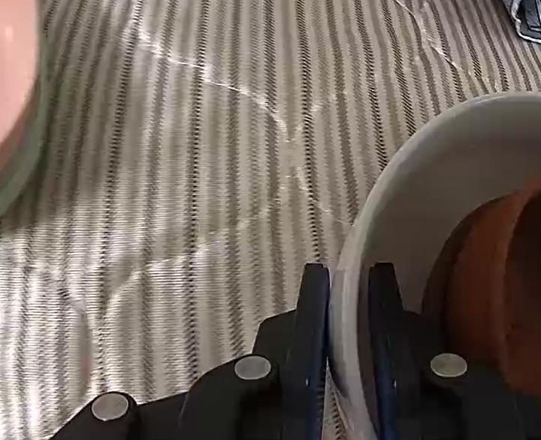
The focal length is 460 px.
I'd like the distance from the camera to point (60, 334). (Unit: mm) 149 millimeters
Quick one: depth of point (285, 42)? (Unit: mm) 204 millimeters
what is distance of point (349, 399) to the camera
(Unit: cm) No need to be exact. 9 centimeters
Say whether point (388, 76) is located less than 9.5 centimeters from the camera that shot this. No
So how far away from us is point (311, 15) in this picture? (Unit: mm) 213 millimeters
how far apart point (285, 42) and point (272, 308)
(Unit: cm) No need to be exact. 12 centimeters
